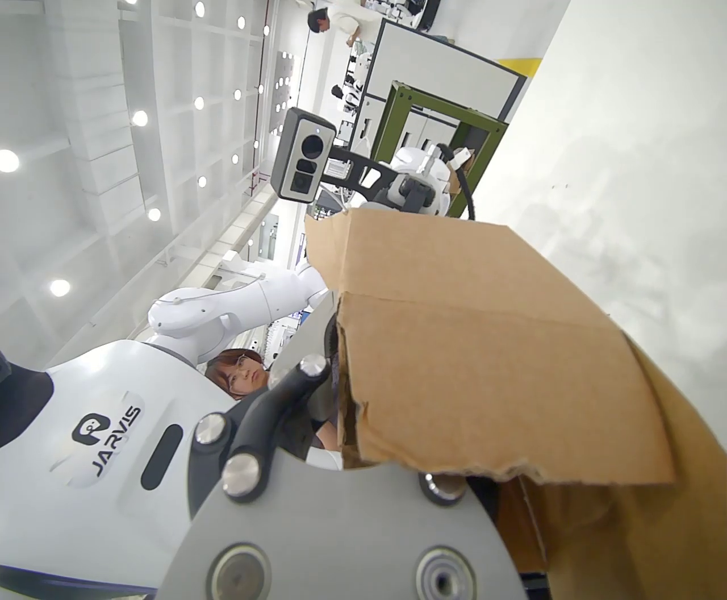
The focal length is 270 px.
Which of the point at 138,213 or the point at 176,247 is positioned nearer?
the point at 138,213

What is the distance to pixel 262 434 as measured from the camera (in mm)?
64

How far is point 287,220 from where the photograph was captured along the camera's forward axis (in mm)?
6893

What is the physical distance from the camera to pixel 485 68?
1.18 meters

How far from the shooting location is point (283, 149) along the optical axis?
0.21 m

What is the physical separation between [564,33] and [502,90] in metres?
1.08

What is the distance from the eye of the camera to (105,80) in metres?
3.65

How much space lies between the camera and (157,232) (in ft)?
17.17

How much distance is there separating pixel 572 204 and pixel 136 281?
20.469 feet

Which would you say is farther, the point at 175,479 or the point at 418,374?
the point at 175,479

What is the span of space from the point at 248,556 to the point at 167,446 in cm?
34.8

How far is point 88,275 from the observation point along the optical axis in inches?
159.44

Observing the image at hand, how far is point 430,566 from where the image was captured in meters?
0.04

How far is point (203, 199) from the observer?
20.457ft

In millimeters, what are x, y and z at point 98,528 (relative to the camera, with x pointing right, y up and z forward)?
(-245, -232, 224)

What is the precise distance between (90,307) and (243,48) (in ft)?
20.87

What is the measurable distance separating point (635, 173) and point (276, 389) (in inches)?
14.38

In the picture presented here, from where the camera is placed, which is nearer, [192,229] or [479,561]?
[479,561]

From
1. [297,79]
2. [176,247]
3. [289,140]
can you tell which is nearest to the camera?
[289,140]

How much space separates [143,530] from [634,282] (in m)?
0.53

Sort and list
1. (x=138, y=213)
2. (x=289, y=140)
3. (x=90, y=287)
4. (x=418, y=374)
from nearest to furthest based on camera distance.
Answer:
(x=418, y=374) < (x=289, y=140) < (x=90, y=287) < (x=138, y=213)

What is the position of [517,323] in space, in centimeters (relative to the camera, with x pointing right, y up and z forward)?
(4.3, -1.0, 7.0)

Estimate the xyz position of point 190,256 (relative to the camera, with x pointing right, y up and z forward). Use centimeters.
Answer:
(-369.6, 69.7, 599.0)
